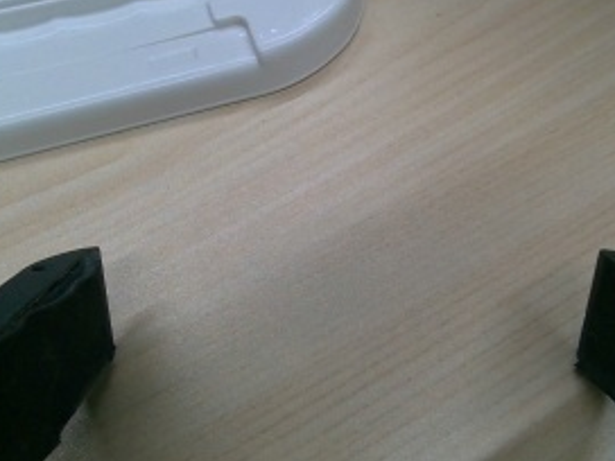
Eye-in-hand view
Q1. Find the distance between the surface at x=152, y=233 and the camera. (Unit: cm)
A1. 11.2 cm

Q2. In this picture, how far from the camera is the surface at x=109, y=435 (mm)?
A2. 92 mm

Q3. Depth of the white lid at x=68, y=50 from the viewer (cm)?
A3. 12.6 cm

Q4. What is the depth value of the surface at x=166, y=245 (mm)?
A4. 110 mm

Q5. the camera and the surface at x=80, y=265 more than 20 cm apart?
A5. No

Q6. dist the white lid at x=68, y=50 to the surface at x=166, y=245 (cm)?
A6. 5.9 cm

